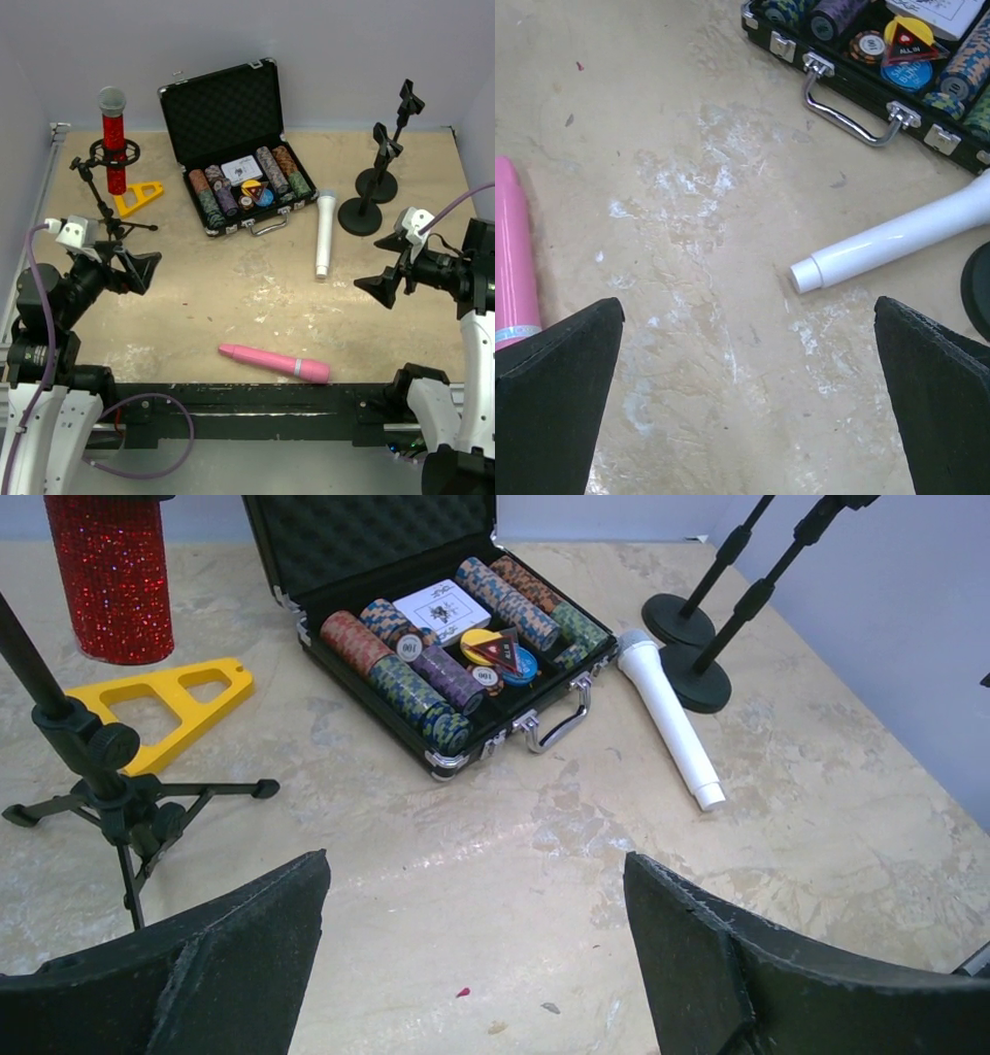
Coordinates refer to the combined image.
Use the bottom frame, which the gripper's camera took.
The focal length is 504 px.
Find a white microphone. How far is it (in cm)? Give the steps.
Position in the image: (672, 733)
Opposite edges: (625, 631), (722, 804)
Size in pixels = sqrt((722 - 625)^2 + (804 - 631)^2) = 198 px
Actual size: about 22.7 cm
Depth = focal length * actual size / size in pixels = 504 * 22.7 / 198 = 57.8 cm
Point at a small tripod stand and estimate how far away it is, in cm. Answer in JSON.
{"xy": [110, 786], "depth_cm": 25.6}
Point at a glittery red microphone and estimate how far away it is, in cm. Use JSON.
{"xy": [110, 571], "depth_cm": 21.4}
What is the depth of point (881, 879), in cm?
54.7
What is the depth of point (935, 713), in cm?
68.9
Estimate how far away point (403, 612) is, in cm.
52.0
